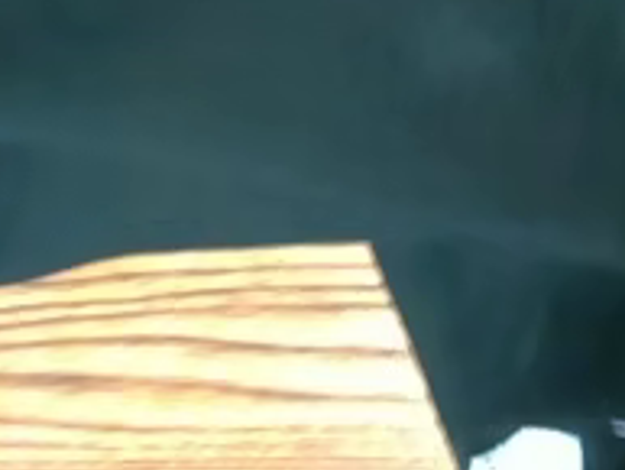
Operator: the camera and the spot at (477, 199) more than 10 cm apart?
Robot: Yes
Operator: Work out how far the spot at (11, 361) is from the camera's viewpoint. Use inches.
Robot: 9.9 in
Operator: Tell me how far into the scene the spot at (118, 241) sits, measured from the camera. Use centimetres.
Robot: 23.1 cm
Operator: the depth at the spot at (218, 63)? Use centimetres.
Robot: 20.9 cm
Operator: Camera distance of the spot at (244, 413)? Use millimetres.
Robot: 224 mm
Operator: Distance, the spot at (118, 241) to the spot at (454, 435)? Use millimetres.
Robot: 85 mm
